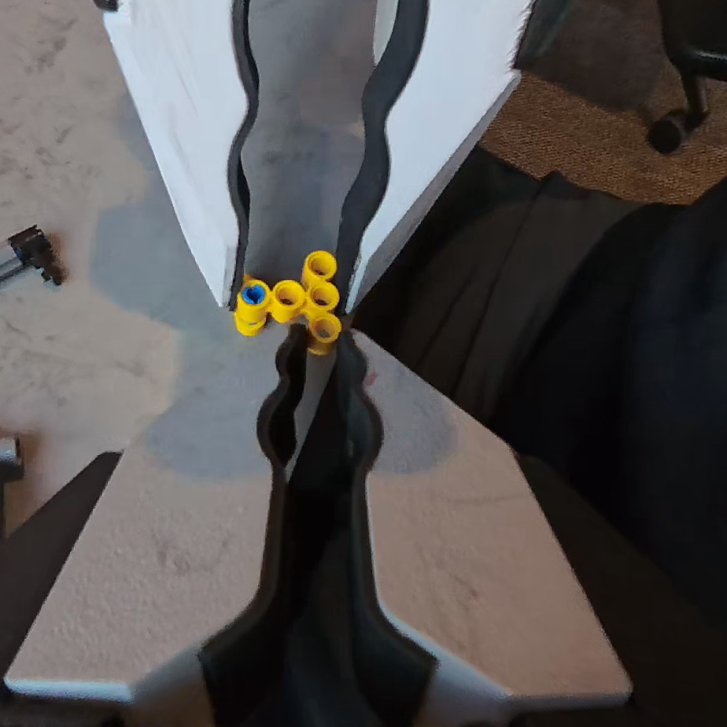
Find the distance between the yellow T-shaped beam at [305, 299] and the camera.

It's roughly 0.149 metres from the lens.

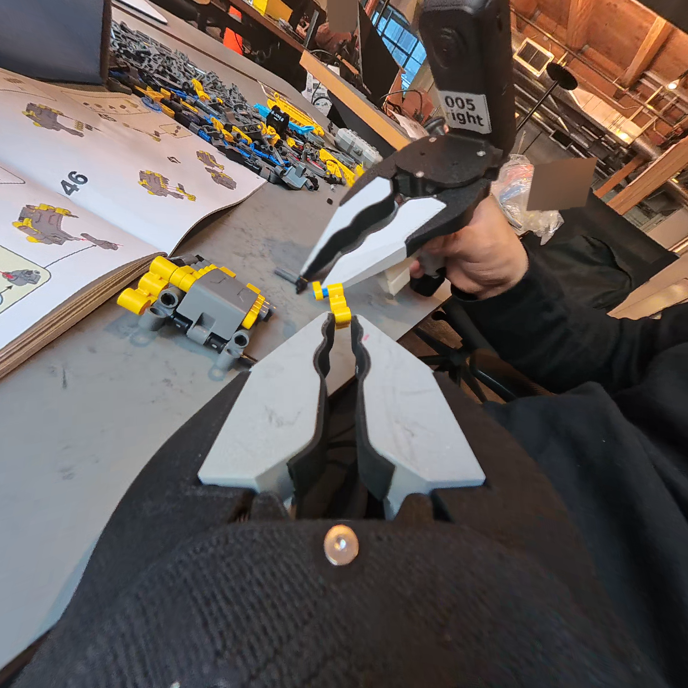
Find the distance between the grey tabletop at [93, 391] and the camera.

It's roughly 0.098 metres from the lens.

